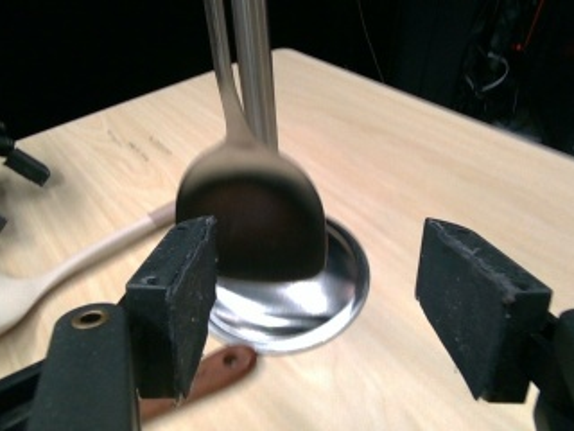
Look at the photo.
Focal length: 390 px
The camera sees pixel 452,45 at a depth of 123.0cm.
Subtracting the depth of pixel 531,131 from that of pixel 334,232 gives -127.5cm.
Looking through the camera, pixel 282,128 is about 48.5cm away.
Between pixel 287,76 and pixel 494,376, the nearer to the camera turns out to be pixel 494,376.
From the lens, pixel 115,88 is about 108.5cm away.
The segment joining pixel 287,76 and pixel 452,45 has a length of 88.0cm.
